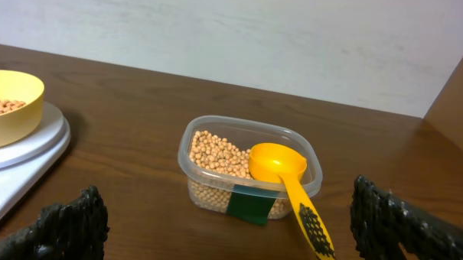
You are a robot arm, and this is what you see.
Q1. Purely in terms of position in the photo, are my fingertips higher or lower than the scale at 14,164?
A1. lower

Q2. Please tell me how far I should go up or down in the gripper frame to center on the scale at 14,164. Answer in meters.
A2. 0.082 down

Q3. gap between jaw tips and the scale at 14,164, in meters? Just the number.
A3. 0.282

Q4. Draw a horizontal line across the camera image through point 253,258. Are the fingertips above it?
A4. yes

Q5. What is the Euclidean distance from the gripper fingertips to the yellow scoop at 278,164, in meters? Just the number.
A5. 0.211

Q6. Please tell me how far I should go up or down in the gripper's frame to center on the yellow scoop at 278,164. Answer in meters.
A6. 0.098 down

